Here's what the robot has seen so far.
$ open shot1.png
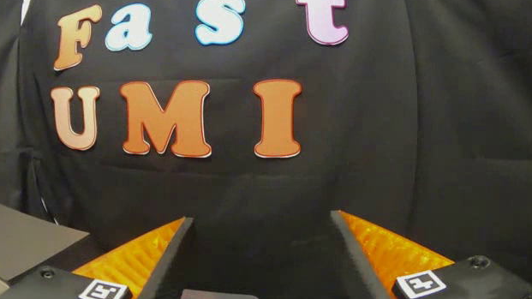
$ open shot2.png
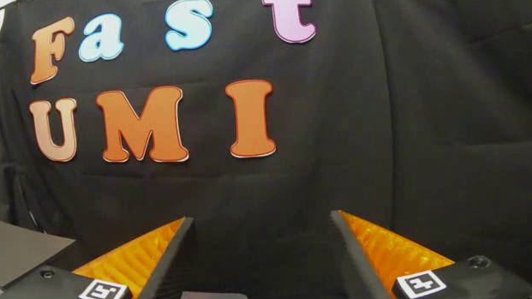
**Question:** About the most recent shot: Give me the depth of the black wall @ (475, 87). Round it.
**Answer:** Roughly 68 centimetres.

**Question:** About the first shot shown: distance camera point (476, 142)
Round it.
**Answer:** Roughly 74 centimetres.

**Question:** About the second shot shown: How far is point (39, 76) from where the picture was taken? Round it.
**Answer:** Roughly 92 centimetres.

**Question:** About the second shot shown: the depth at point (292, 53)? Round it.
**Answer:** Roughly 99 centimetres.

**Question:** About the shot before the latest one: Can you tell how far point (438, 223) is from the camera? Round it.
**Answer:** Roughly 88 centimetres.

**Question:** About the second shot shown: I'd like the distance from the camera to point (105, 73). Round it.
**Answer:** Roughly 95 centimetres.

